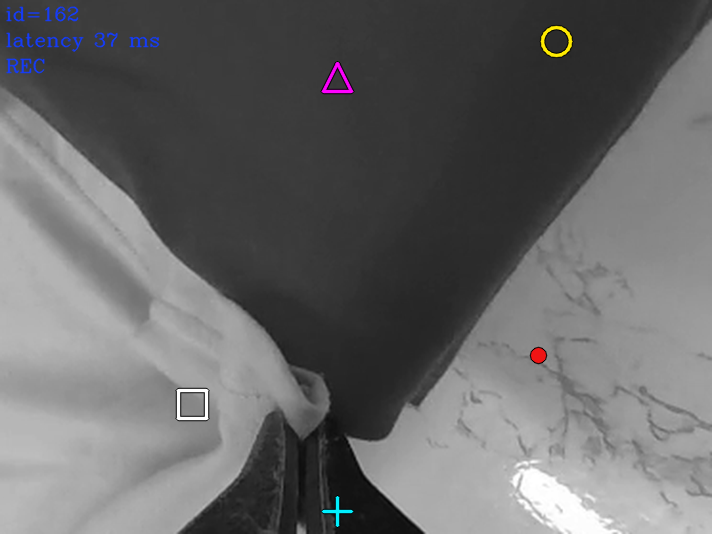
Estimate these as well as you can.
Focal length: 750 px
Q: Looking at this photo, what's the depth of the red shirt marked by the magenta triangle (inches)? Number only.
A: 5.8
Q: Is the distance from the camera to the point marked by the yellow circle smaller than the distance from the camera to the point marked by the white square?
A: yes
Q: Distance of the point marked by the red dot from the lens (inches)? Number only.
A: 7.0
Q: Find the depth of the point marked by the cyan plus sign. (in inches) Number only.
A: 3.6
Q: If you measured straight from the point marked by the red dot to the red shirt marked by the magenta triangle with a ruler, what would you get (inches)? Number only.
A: 3.1
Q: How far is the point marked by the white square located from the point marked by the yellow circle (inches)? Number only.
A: 5.4
